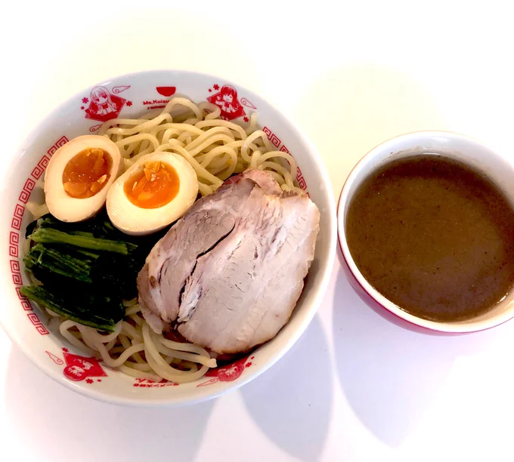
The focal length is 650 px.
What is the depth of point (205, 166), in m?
0.412
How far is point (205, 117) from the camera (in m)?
0.415
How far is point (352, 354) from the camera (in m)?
0.395
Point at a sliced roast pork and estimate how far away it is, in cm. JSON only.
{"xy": [231, 265], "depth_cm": 36.1}
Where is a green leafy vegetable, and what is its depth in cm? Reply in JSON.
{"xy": [85, 269], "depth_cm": 36.1}
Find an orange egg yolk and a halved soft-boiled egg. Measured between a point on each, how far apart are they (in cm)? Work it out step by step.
Orange egg yolk: pixel (153, 185), depth ≈ 37.8 cm
Halved soft-boiled egg: pixel (152, 193), depth ≈ 37.7 cm
Difference in the image plane ≈ 0.5 cm
Depth difference = 37.8 − 37.7 = 0.1 cm
Distance = √(difference in the image plane² + depth difference²) = √(0.5² + 0.1²) = 0.5 cm
